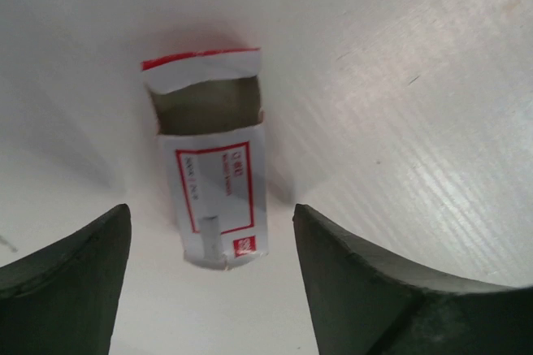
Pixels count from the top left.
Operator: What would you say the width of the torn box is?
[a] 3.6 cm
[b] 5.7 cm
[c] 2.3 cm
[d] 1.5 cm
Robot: a
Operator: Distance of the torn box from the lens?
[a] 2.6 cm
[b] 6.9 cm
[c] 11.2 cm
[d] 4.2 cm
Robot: c
